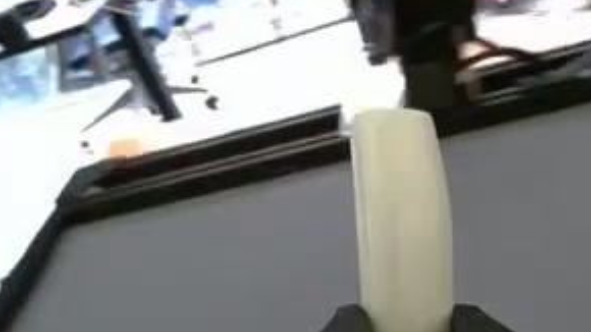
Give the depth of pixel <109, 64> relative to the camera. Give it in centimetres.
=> 280.1 cm
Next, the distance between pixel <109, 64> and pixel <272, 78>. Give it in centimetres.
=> 66.6 cm
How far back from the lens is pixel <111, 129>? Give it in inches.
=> 123.3 in
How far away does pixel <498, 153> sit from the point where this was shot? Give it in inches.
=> 19.3 in
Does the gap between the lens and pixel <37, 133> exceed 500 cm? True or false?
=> False
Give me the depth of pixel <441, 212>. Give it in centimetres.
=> 9.4 cm
